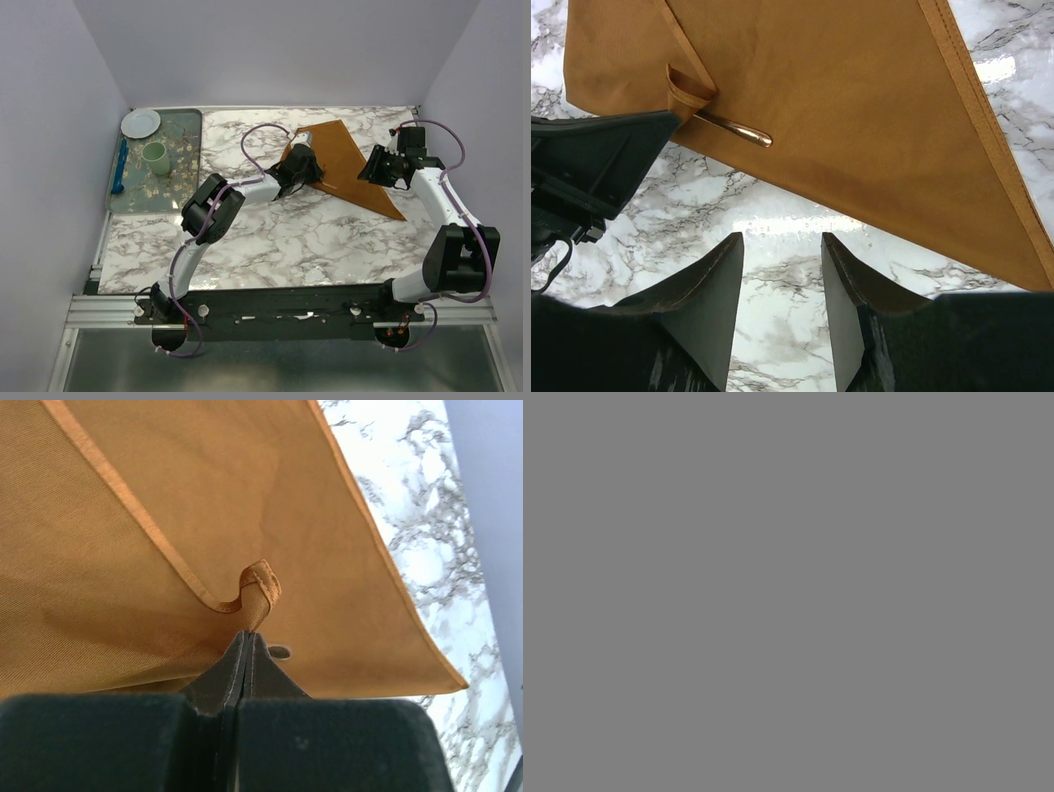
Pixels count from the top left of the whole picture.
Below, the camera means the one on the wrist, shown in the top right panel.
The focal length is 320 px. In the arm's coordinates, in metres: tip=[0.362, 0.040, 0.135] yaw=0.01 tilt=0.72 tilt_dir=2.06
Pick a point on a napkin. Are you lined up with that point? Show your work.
Napkin: at (858, 106)
Spot straight below the gripper: (843, 188)
Gap right in the image ≈ 0.010 m
Gap up in the image ≈ 0.062 m
Image right, in the arm's axes = (cos(yaw), sin(yaw)) = (cos(0.01), sin(0.01)) = (1.000, 0.010)
Image up, in the arm's axes = (-sin(yaw), cos(yaw)) = (-0.010, 1.000)
Move = gap right · image right + gap up · image up = 0.010 · (1.000, 0.010) + 0.062 · (-0.010, 1.000) = (0.009, 0.062) m
Goal = tip + move = (0.362, 0.040) + (0.009, 0.062) = (0.371, 0.102) m
Length of the move = √(0.009² + 0.062²) = 0.063 m
Lined up (within 0.02 m)? 0.063 ≥ 0.02, so no
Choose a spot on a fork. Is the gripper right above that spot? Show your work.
Fork: at (737, 130)
Spot straight below the gripper: (843, 188)
Gap right in the image ≈ -0.093 m
Gap up in the image ≈ 0.045 m
Image right, in the arm's axes = (cos(yaw), sin(yaw)) = (cos(0.01), sin(0.01)) = (1.000, 0.010)
Image up, in the arm's axes = (-sin(yaw), cos(yaw)) = (-0.010, 1.000)
Move = gap right · image right + gap up · image up = -0.093 · (1.000, 0.010) + 0.045 · (-0.010, 1.000) = (-0.093, 0.044) m
Goal = tip + move = (0.362, 0.040) + (-0.093, 0.044) = (0.269, 0.084) m
Length of the move = √((-0.093)² + 0.044²) = 0.103 m
Lined up (within 0.02 m)? 0.103 ≥ 0.02, so no
